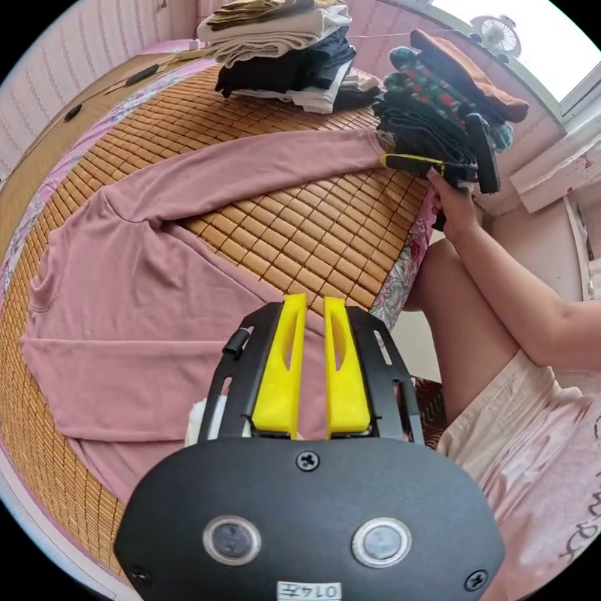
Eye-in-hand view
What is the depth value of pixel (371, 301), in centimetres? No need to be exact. Somewhere near 36 centimetres.
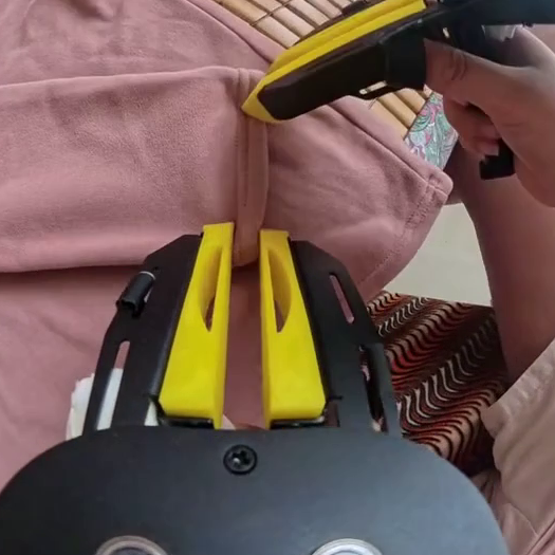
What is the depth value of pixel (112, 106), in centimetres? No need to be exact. Somewhere near 16 centimetres.
